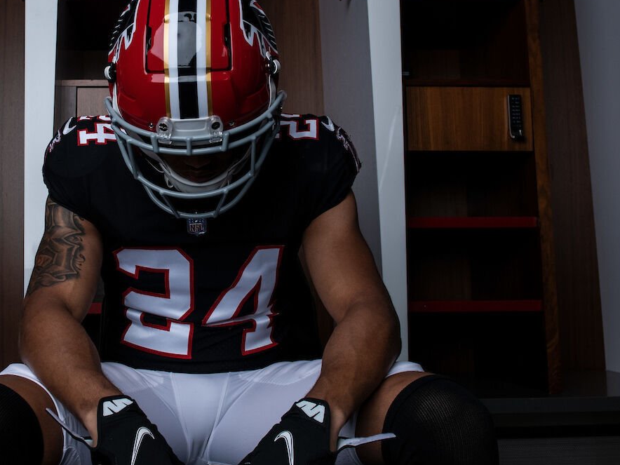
Q: Is the gray face mask at (198, 144) in front of the jersey sleeve at (329, 170), as seen from the camera?
A: Yes
Q: Is it point (142, 233) or point (37, 448) that's closer to the camera?
A: Point (37, 448)
Q: How far away does the red football helmet sit from the point where this was shot?
A: 1.28 metres
Q: Camera-to-point (224, 25) range?
A: 1.32 metres
Q: I'd like the distance from the camera to point (287, 203).
A: 1.47 metres
Q: Distance, the gray face mask at (198, 144) to point (37, 448)?
A: 0.45 metres
